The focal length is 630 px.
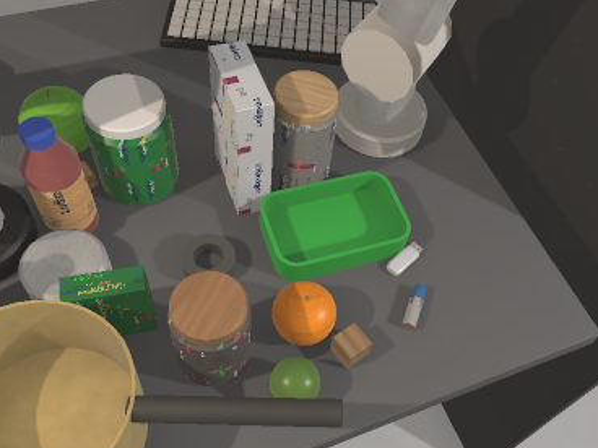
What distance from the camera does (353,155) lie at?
31.20 inches

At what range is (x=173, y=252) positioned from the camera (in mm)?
695

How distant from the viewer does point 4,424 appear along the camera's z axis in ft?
1.887

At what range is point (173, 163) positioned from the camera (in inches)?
27.92

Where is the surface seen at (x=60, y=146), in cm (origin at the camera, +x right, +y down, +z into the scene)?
(-22.4, -7.2, 60.9)

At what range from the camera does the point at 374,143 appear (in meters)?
0.769

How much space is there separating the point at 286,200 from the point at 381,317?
172 mm

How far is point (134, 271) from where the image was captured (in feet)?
1.902

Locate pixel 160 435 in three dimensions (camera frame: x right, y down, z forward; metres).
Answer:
(-0.129, 0.197, 0.581)

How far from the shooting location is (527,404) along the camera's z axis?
1.103 m

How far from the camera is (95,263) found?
64.1cm

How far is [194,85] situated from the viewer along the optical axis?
0.841 m

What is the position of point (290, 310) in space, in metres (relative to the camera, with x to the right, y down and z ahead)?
(-0.009, 0.083, 0.603)

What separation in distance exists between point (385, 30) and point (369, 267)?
0.252 metres
